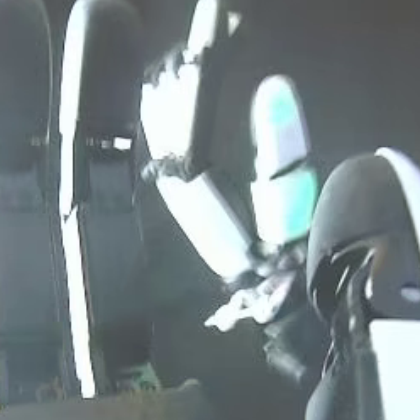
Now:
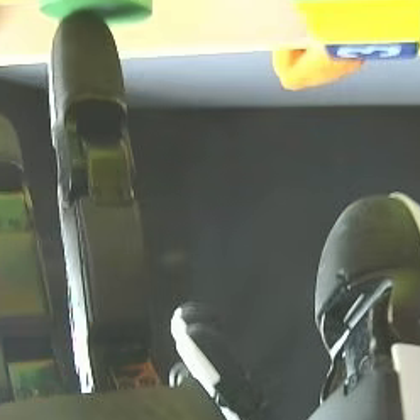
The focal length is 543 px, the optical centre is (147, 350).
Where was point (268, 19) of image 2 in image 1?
out of view
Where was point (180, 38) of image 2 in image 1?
out of view
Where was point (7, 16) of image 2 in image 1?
out of view
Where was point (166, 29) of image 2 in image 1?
out of view
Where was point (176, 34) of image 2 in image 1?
out of view
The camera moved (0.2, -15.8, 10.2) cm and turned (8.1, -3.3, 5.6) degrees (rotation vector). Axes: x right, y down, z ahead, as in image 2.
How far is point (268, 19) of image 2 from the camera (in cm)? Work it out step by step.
Same point in image 1: out of view, so can't triangulate
Estimated depth: about 20.4 cm
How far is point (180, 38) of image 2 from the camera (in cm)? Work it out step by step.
Same point in image 1: out of view, so can't triangulate
Estimated depth: about 22.1 cm
